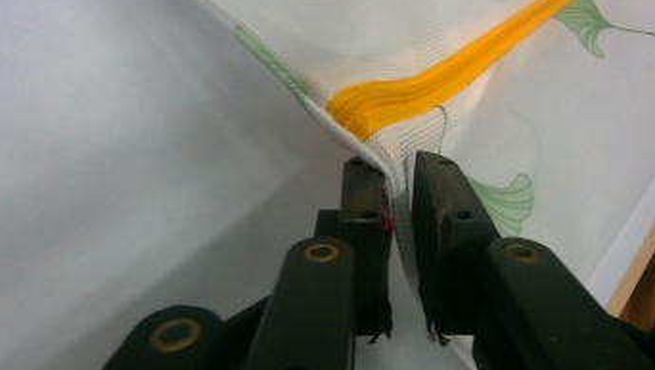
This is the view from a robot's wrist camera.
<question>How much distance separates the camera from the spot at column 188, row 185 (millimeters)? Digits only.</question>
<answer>125</answer>
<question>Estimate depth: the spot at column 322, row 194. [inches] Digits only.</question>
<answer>5.0</answer>
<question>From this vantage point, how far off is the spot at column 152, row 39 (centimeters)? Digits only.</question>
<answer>13.6</answer>
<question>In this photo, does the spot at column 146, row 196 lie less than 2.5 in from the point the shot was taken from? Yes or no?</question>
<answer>No</answer>
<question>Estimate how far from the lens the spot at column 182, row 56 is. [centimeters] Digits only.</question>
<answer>13.7</answer>
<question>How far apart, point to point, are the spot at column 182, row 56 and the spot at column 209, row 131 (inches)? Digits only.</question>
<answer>1.1</answer>
